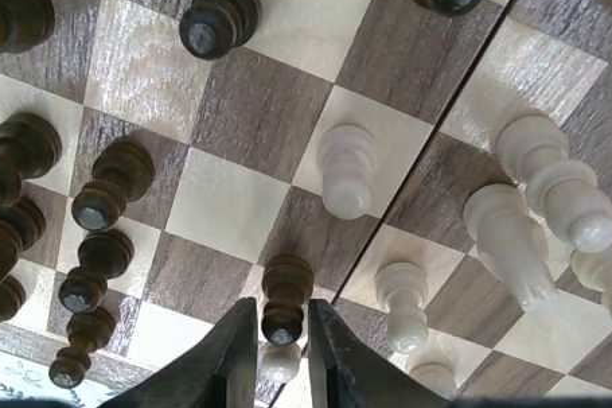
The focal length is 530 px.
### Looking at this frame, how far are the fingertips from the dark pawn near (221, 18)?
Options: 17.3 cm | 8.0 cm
8.0 cm

